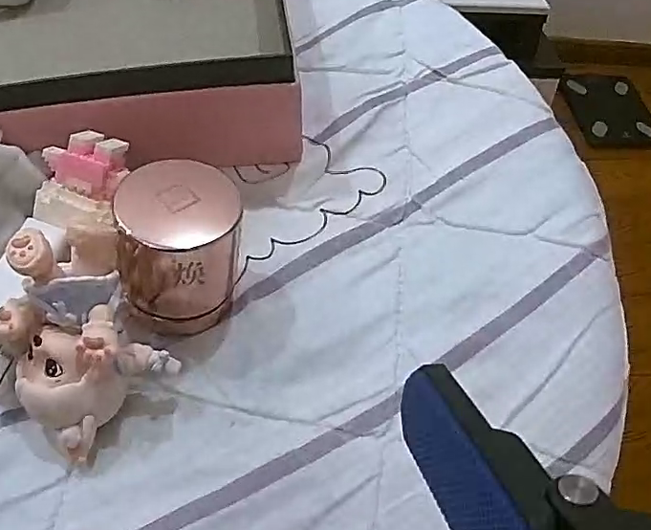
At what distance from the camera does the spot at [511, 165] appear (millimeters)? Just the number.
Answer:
276
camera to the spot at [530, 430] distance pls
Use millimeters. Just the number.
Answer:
205
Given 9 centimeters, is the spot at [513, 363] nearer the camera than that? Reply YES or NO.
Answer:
NO
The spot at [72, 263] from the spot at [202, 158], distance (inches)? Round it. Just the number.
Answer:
4
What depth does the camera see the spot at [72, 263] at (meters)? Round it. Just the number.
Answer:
0.19
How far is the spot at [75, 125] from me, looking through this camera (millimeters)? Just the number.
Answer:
233
